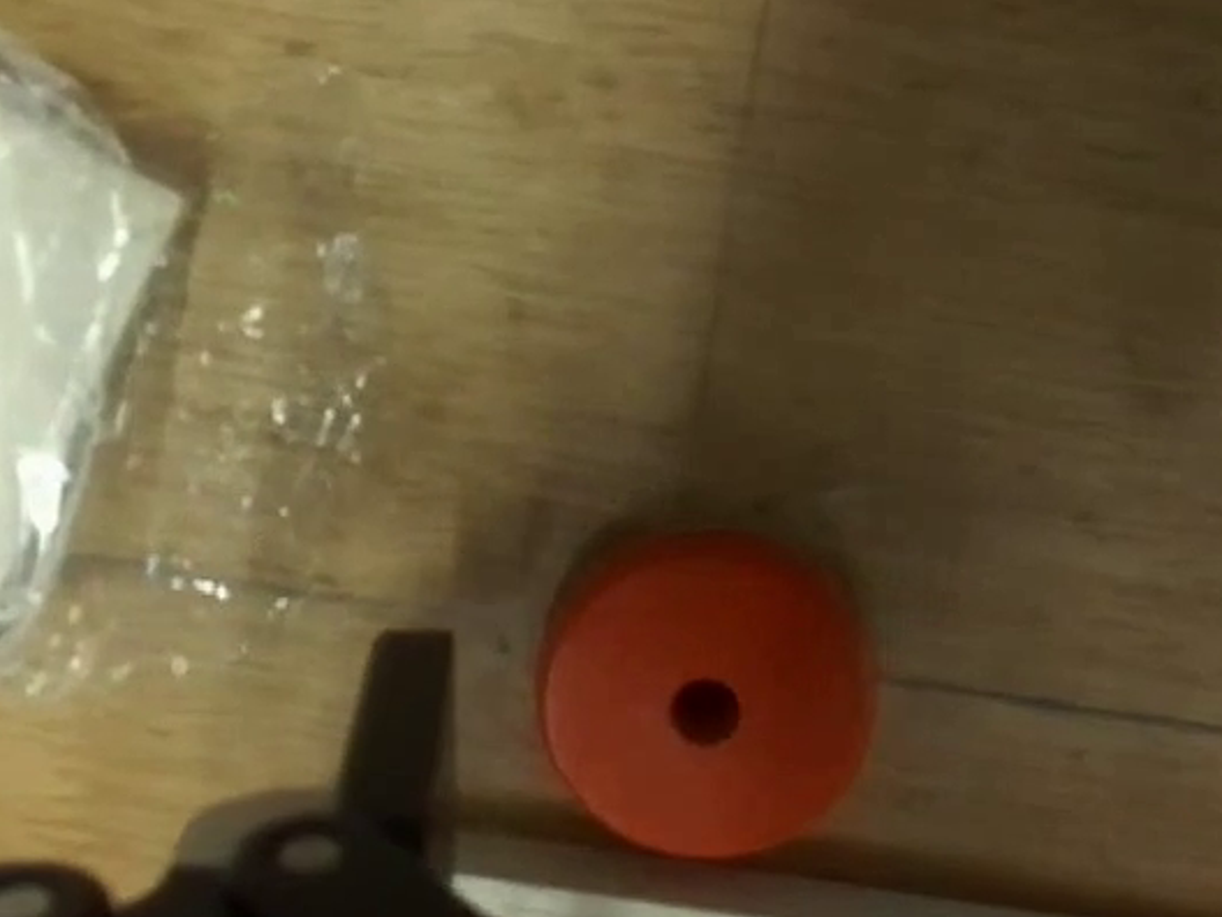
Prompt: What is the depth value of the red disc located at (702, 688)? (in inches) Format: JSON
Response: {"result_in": 7.3}

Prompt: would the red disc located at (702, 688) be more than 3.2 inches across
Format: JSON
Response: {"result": false}

